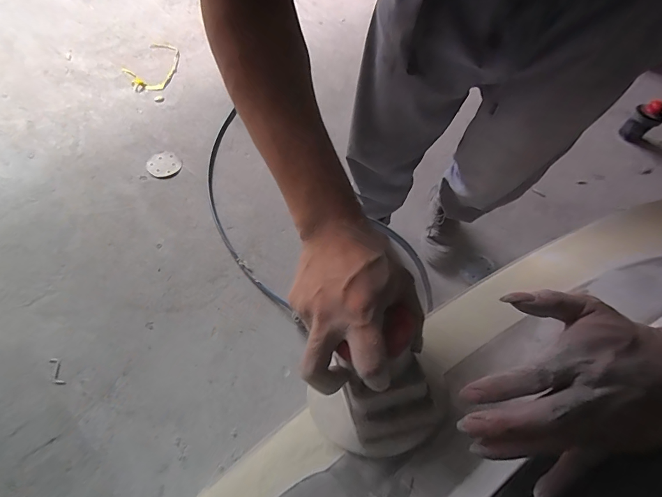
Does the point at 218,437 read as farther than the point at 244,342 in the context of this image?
No

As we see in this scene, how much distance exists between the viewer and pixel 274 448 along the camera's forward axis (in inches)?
12.30

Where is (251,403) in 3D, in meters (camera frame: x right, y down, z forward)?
(-0.197, 0.376, 0.892)

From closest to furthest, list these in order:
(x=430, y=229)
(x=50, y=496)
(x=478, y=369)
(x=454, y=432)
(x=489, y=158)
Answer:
1. (x=454, y=432)
2. (x=478, y=369)
3. (x=489, y=158)
4. (x=50, y=496)
5. (x=430, y=229)

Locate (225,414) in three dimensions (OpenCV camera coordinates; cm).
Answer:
(-25.8, 39.9, 87.4)

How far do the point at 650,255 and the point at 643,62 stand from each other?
9.63 inches

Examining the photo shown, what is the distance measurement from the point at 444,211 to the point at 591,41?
1.928 feet

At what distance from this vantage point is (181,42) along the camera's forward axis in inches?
60.87

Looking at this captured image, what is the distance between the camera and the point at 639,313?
389mm

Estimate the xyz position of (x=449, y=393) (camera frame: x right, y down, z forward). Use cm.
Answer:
(9.8, 12.2, 33.0)

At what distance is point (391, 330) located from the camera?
0.281 m

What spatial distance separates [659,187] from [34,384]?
72.88 inches

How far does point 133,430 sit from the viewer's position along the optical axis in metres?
0.826

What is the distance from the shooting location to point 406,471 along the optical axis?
29.6cm

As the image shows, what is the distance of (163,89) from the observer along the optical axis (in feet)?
4.536

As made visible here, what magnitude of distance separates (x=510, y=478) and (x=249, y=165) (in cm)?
113.8

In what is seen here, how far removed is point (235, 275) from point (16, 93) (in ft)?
3.698

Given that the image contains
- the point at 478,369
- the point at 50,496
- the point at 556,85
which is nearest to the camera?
the point at 478,369

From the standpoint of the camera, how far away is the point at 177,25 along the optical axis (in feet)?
5.279

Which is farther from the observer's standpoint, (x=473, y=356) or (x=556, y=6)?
(x=556, y=6)

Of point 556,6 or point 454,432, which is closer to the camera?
point 454,432

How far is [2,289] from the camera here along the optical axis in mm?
926

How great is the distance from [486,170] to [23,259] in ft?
3.928
